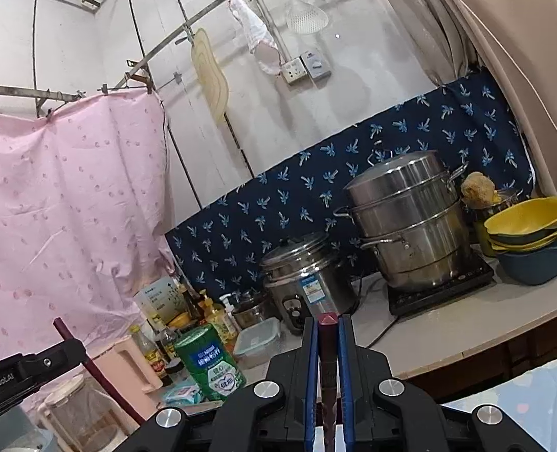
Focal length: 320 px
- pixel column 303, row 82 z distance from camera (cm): 118.5
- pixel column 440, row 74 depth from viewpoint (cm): 98.3
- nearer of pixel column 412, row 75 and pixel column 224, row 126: pixel column 412, row 75
